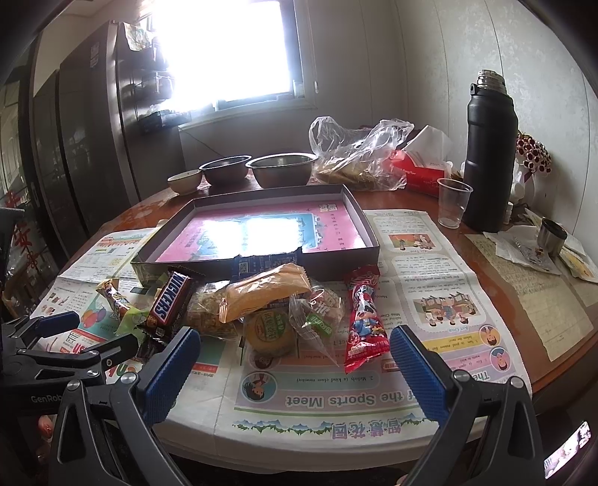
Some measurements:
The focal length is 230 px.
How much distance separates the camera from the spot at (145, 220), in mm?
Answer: 486 millimetres
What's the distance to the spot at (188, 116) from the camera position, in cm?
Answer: 107 centimetres
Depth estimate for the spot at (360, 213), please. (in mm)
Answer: 302 millimetres
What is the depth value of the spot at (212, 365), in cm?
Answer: 17 centimetres
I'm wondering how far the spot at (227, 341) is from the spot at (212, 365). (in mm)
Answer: 27 millimetres
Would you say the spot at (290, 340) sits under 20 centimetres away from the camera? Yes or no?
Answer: yes
